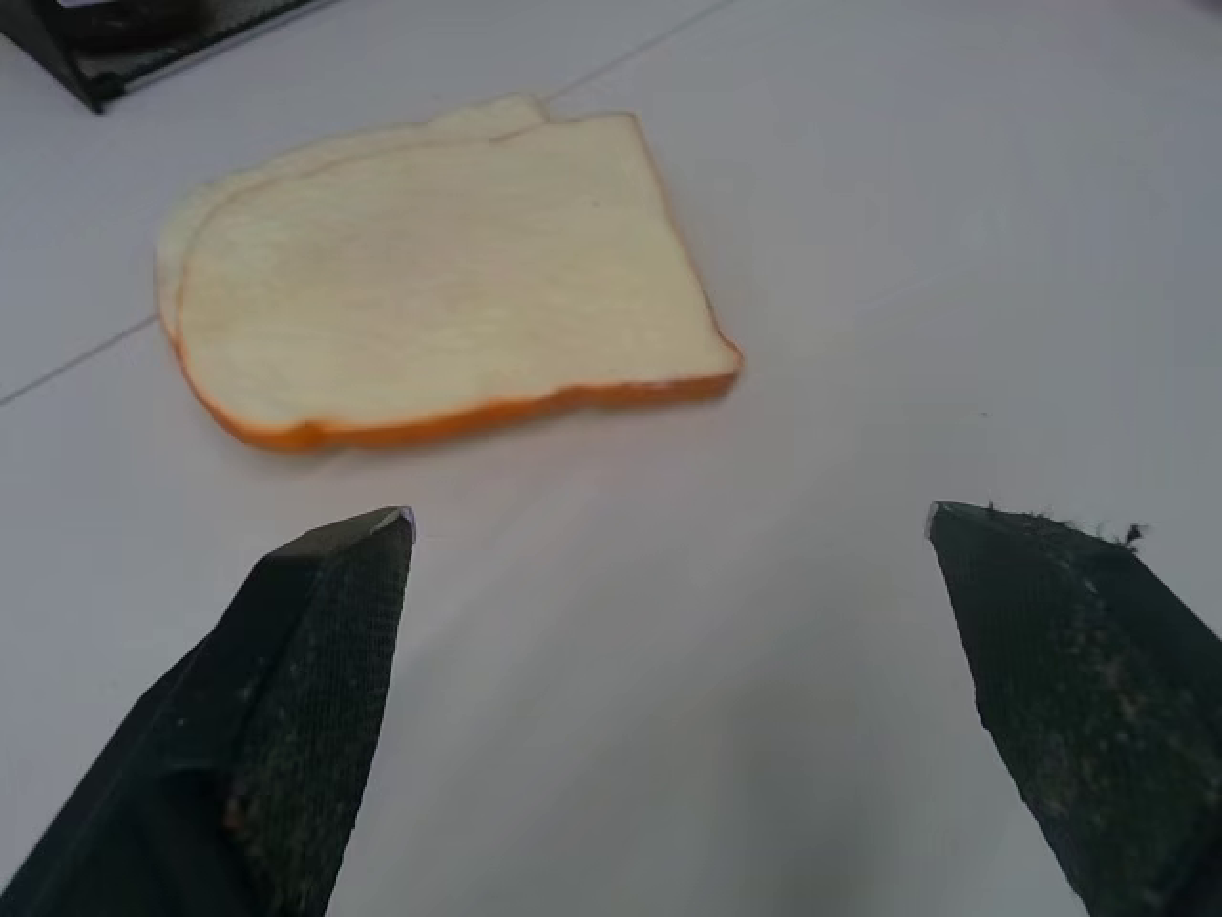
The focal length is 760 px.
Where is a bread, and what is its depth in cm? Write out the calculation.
Position in the image: (405, 295)
Endpoints: (179, 328), (683, 251)
Size in pixels = √((683 - 179)² + (328 - 251)²) = 510 px
Real size ≈ 14.4 cm
Depth = focal length × real size / size in pixels = 760 × 14.4 / 510 = 21.5 cm
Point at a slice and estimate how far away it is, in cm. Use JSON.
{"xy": [503, 115], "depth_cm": 26.0}
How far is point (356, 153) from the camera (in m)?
0.247
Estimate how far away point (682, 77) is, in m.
0.293
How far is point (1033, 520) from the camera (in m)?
0.085
